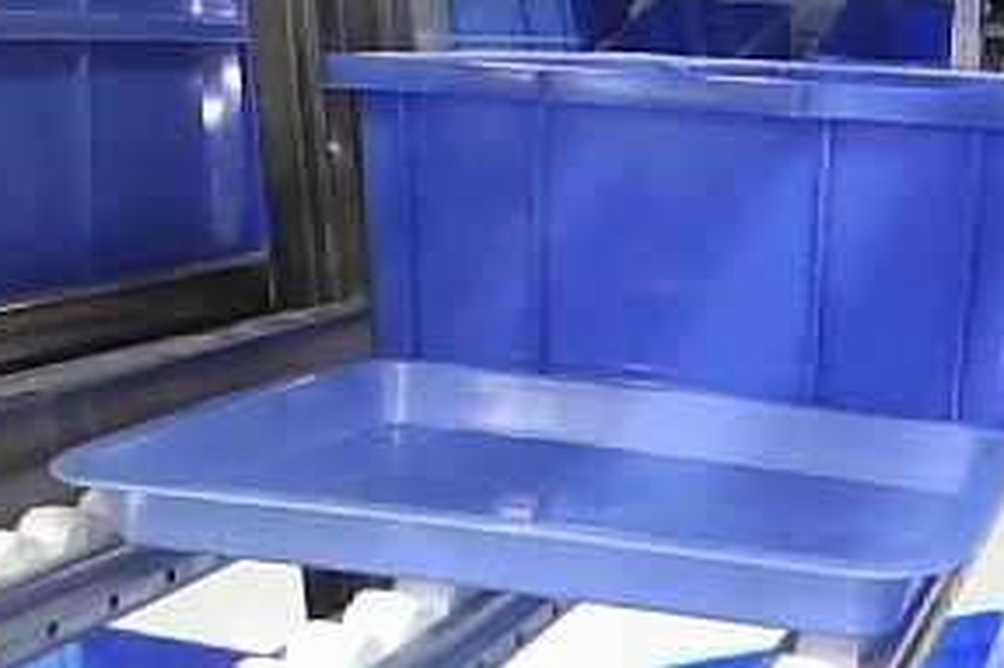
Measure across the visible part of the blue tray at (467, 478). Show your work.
True size ≈ 33.2 cm
Endpoints: (113, 436), (982, 541)
Apparent size = √((982 − 113)² + (541 − 436)²) = 875 px
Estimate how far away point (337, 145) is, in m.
1.08
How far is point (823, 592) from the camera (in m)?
0.56
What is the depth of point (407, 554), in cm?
59.6
